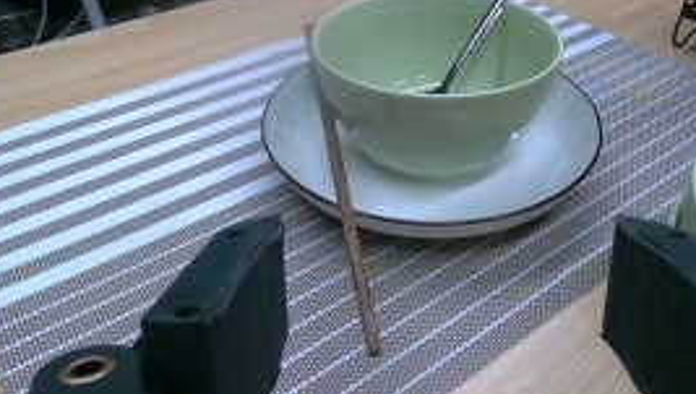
* **measured depth of pixel (222, 90) (inches):** 19
* **pixel (332, 53) depth (from camera) (inches):** 15
* **measured depth of pixel (71, 270) (inches):** 11
* **pixel (673, 387)-to-pixel (332, 228) depth gap (inches):** 10
* **depth of pixel (436, 69) (inches):** 16
